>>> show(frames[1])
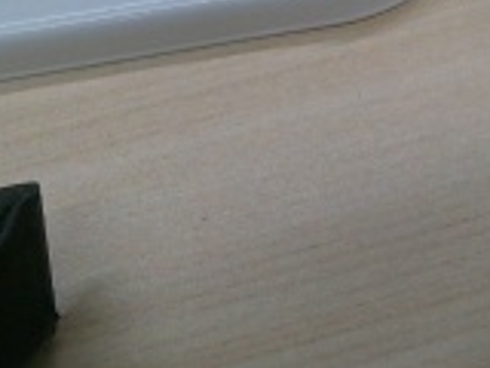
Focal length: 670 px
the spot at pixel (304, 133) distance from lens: 11.7 cm
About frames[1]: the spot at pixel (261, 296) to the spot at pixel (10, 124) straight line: 5.6 cm
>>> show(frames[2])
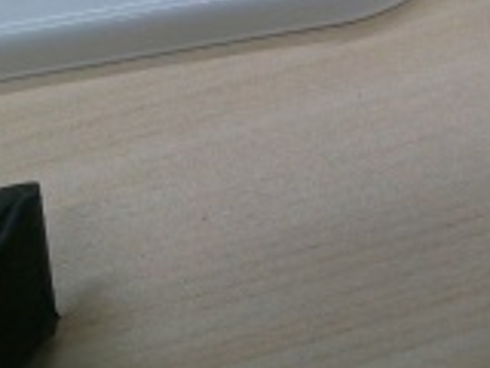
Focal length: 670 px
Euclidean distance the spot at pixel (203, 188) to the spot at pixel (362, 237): 2.8 cm
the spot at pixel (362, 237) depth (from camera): 10.7 cm
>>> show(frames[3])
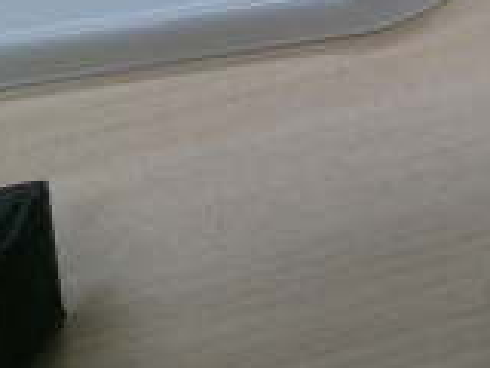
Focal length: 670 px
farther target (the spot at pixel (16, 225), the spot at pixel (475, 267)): the spot at pixel (475, 267)
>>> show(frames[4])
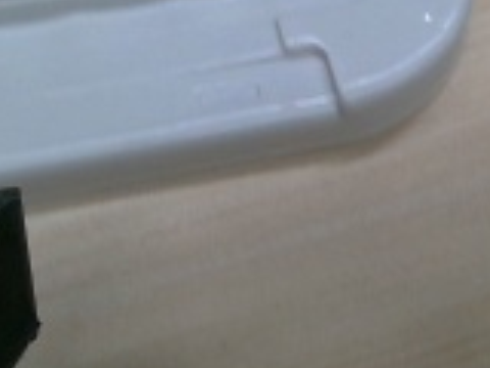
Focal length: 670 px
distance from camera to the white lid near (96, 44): 13.7 cm
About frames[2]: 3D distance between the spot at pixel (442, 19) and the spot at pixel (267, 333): 6.9 cm
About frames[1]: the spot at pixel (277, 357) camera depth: 10.0 cm
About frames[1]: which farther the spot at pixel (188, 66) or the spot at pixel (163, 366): the spot at pixel (188, 66)
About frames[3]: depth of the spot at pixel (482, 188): 11.1 cm
